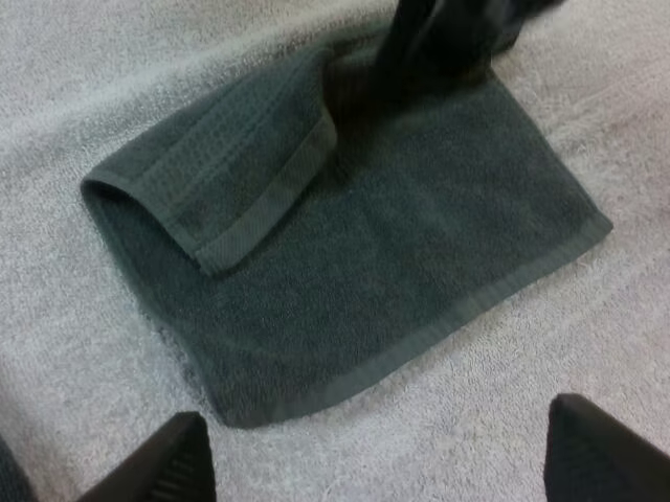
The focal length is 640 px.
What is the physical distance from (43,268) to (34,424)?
66 millimetres

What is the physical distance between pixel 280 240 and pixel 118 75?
0.11m

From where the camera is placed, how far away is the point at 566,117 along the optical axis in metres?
0.38

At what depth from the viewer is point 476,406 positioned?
1.021ft

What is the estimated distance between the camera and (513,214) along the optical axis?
0.34 metres

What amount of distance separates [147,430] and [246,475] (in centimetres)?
4.6

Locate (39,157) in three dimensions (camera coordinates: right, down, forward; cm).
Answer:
(-13.9, -4.7, 28.9)

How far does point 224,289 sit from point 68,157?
92 millimetres

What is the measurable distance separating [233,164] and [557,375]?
0.637 feet

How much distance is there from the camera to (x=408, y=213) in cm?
33.0

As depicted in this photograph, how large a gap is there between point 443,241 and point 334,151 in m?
0.07

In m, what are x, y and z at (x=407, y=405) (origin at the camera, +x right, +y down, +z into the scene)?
(0.028, 0.068, 0.302)

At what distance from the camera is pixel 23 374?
10.46 inches

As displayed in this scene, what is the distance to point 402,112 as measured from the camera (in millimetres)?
347

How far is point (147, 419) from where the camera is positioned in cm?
27.3

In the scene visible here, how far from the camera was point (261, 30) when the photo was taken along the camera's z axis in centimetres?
33.8

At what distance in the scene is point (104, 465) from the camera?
0.26 meters

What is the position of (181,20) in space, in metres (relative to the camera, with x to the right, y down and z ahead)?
(-0.084, -0.123, 0.326)
